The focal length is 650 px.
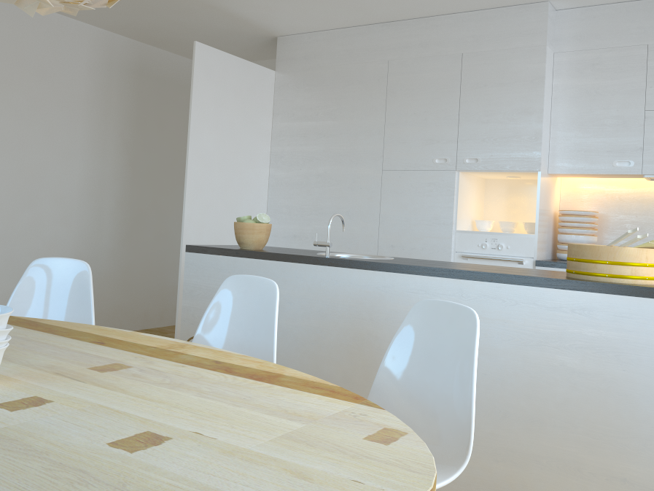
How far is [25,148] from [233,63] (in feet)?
5.82

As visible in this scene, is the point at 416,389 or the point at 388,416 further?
the point at 416,389

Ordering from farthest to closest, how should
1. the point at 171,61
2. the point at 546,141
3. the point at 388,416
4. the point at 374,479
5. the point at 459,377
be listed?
1. the point at 171,61
2. the point at 546,141
3. the point at 459,377
4. the point at 388,416
5. the point at 374,479

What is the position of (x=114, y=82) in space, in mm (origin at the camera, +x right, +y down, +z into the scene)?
(-1909, -1459, 5752)

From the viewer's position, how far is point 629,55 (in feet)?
13.6

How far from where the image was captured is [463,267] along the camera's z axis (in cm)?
291

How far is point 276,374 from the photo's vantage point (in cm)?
163

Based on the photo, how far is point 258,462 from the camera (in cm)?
104

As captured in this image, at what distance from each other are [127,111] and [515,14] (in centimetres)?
351

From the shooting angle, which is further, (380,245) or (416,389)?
(380,245)

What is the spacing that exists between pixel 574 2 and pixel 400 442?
3980mm

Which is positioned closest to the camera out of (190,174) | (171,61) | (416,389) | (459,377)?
(459,377)

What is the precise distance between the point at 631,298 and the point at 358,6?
3104 millimetres

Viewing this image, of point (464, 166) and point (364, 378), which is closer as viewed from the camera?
point (364, 378)

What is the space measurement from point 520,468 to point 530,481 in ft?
0.19

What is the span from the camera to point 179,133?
6.46 meters

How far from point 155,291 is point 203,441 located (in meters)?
5.44

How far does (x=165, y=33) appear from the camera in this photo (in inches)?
222

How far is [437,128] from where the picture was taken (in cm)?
469

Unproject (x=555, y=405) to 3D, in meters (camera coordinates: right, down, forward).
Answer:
(0.88, 0.61, 2.50)

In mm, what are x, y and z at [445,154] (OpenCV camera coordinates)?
(866, -664, 4655)

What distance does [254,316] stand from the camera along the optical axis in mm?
2381

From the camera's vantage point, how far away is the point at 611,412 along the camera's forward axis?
2.39m
